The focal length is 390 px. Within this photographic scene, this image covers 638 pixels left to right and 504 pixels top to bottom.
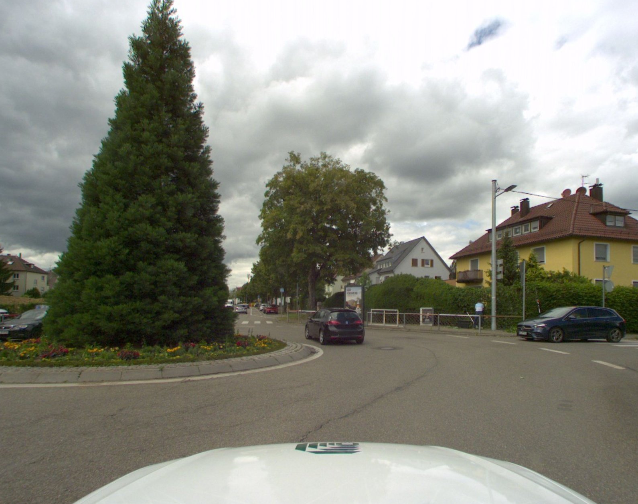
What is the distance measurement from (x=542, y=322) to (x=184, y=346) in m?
14.0

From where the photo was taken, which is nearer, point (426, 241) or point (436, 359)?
point (436, 359)

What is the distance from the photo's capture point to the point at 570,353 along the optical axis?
11.9 m

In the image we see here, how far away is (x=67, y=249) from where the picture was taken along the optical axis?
11.8 m

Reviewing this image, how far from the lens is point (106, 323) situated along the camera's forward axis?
1010 cm

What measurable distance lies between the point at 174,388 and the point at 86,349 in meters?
4.59

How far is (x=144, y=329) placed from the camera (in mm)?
10444

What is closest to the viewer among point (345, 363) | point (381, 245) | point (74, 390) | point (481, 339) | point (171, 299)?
point (74, 390)

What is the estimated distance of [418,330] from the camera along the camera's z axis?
2068 cm

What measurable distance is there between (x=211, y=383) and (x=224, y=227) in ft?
23.6

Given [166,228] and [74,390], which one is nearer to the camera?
[74,390]

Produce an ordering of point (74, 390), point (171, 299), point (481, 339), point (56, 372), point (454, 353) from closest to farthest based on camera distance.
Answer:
point (74, 390), point (56, 372), point (171, 299), point (454, 353), point (481, 339)

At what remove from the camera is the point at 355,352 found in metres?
12.6

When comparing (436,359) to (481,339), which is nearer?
(436,359)

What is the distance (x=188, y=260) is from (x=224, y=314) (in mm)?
2049

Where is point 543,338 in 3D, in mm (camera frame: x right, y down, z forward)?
(9164, 3511, 15544)

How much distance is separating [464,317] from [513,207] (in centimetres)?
2474

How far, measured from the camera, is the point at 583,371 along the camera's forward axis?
334 inches

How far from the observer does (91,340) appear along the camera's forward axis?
10352 mm

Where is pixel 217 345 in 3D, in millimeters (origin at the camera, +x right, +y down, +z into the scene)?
(-3019, 2736, 11304)

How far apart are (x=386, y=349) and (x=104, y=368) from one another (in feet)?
28.7

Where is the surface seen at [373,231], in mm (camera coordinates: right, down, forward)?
(5449, -1848, 39006)

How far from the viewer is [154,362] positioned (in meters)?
8.69
